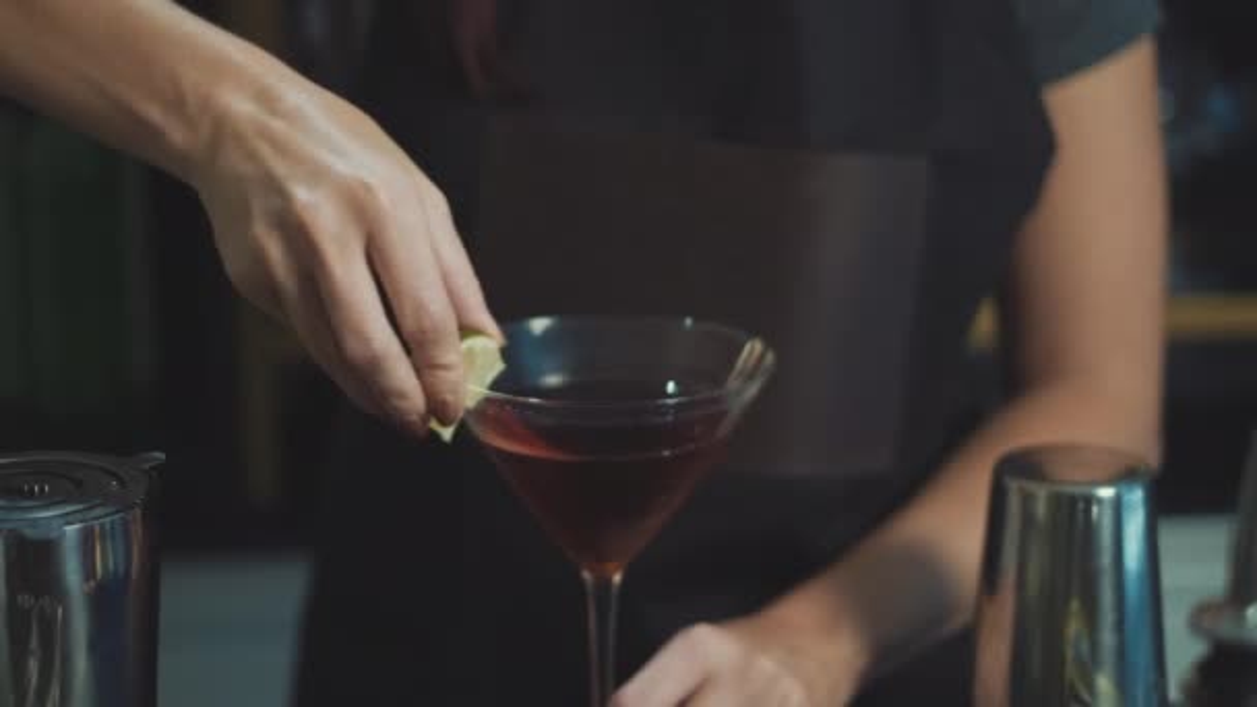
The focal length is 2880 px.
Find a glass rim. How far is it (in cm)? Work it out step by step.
Position in the image: (658, 402)
Endpoints: (468, 385), (774, 360)
Size in pixels = √((774 - 468)² + (385 - 360)²) = 307 px
Actual size ≈ 11.4 cm
Distance = focal length · actual size / size in pixels = 2880 · 11.4 / 307 = 106.9 cm
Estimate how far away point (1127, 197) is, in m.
1.247
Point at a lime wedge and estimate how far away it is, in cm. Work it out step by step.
Position in the image: (474, 375)
Endpoints: (445, 441), (491, 337)
Size in pixels = √((491 - 445)² + (441 - 337)²) = 114 px
Actual size ≈ 3.9 cm
Distance = focal length · actual size / size in pixels = 2880 · 3.9 / 114 = 98.5 cm
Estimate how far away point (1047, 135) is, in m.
1.219
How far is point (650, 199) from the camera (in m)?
1.215
